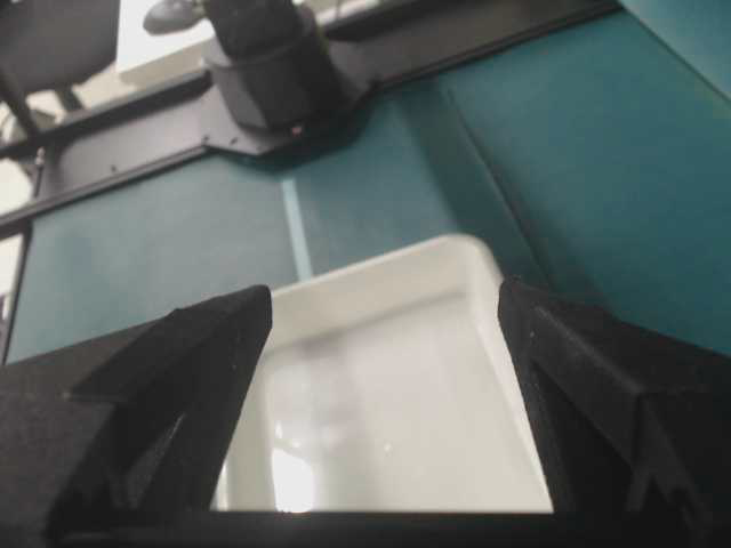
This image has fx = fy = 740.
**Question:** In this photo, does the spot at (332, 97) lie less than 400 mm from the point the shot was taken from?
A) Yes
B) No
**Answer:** B)

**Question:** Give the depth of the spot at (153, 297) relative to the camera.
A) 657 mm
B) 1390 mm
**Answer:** A)

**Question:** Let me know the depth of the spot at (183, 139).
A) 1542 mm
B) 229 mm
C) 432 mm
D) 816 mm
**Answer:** D)

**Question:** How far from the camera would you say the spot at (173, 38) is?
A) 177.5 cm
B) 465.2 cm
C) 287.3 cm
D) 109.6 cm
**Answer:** D)

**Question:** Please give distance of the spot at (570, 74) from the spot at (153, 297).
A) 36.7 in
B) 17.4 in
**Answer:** B)

